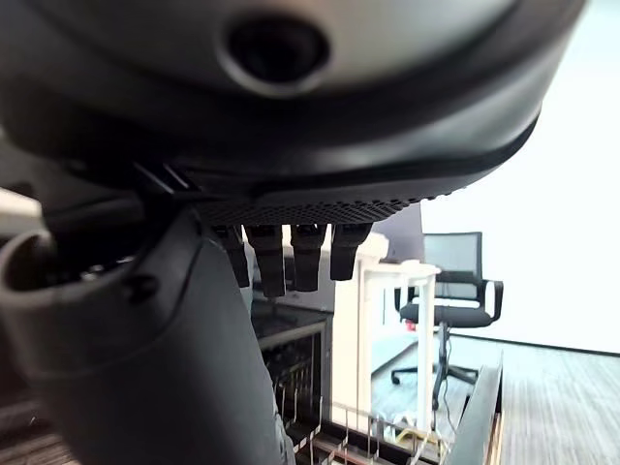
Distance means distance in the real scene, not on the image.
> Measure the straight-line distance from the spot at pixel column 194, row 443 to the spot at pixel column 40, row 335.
~3.9 cm
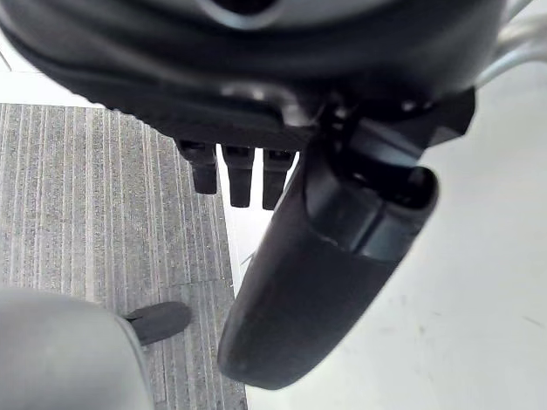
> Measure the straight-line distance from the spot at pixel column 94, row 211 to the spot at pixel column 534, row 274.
~73.4 cm
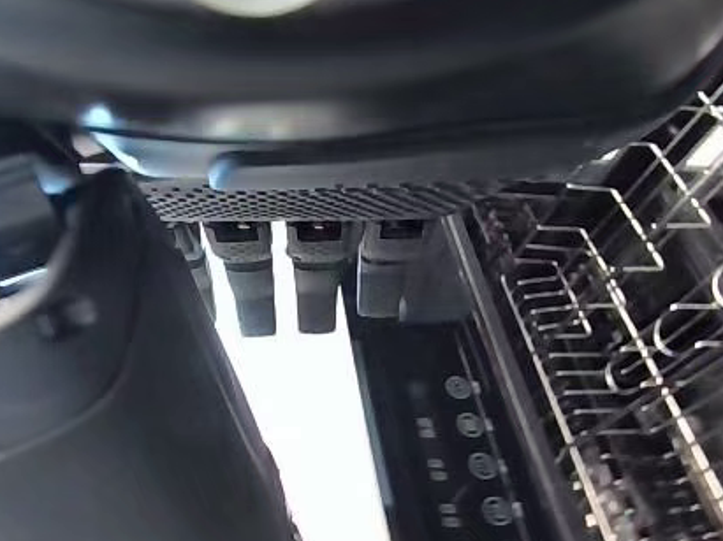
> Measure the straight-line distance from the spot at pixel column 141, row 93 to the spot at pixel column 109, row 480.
~4.2 cm
